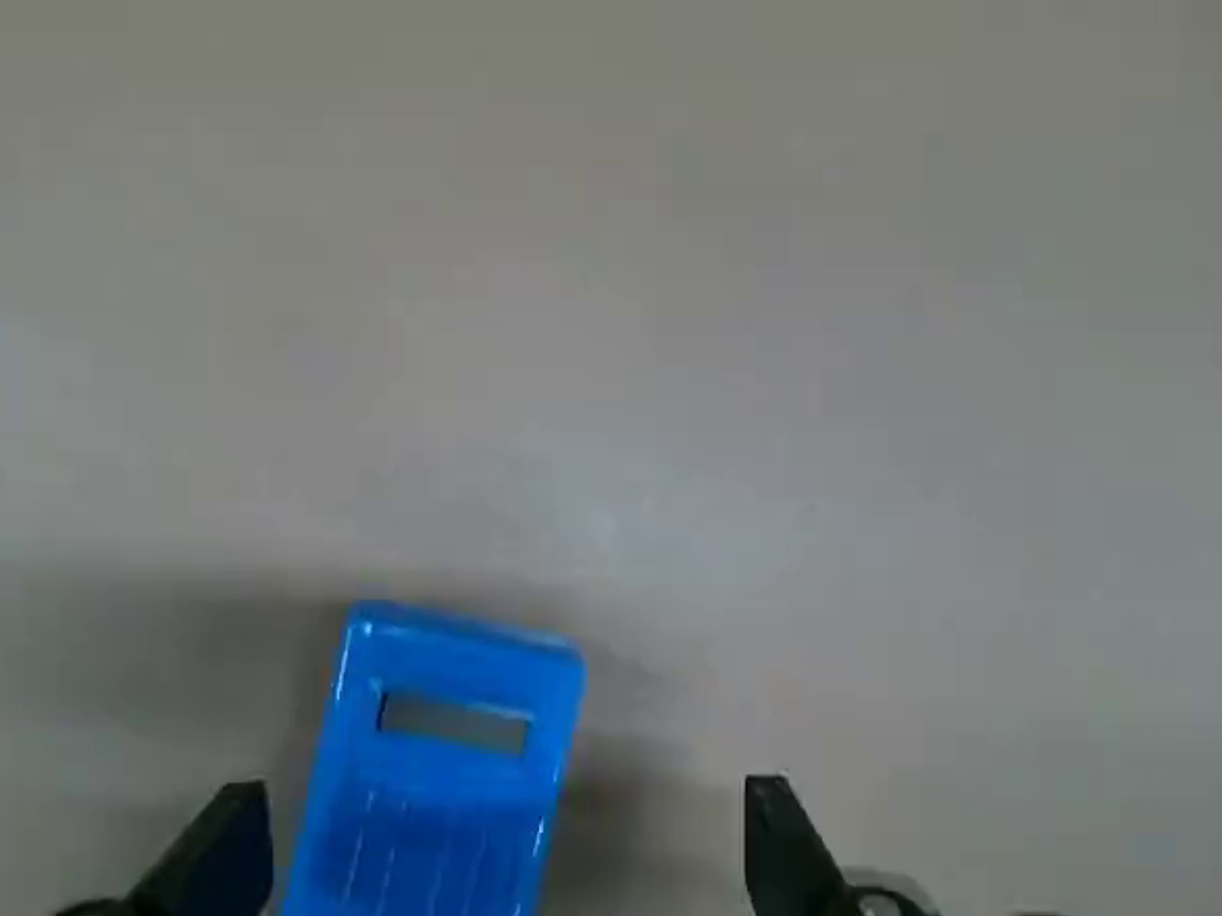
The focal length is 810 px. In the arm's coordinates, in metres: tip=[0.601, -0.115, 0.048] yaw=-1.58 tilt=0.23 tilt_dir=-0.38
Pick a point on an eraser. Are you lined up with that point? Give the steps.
Eraser: pixel (427, 823)
Going straight down, the gripper lands at: (513, 777)
Offset right in the image ≈ -0.017 m
Offset up in the image ≈ -0.009 m
Image right, in the arm's axes = (cos(yaw), sin(yaw)) = (cos(-1.58), sin(-1.58)) = (-0.009, -1.000)
Image up, in the arm's axes = (-sin(yaw), cos(yaw)) = (1.000, -0.009)
Move = offset right × image right + offset up × image up = -0.017 × (-0.009, -1.000) + (-0.009) × (1.000, -0.009) = (-0.009, 0.017) m
Goal = tip + move = (0.601, -0.115) + (-0.009, 0.017) = (0.592, -0.098) m
Length of the move = √((-0.009)² + 0.017²) = 0.019 m
Lined up (within 0.02 m)? 0.019 < 0.02, so yes
